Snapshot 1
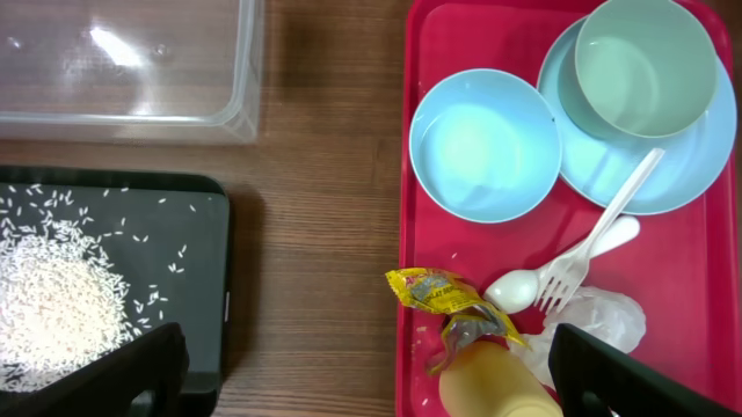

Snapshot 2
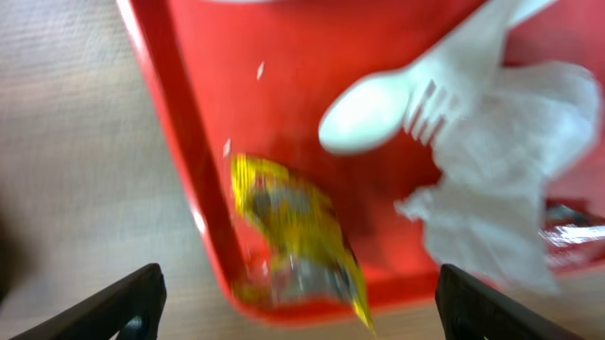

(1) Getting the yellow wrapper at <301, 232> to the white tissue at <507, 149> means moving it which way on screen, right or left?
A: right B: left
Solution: A
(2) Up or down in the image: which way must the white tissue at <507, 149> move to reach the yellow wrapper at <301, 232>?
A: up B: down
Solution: B
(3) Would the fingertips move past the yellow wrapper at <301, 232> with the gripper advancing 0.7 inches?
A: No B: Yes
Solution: A
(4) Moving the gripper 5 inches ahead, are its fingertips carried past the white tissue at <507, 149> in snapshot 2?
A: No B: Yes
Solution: B
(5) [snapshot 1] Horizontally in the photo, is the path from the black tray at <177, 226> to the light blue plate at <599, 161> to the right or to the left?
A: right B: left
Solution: A
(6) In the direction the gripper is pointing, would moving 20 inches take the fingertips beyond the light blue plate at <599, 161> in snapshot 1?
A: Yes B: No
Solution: A
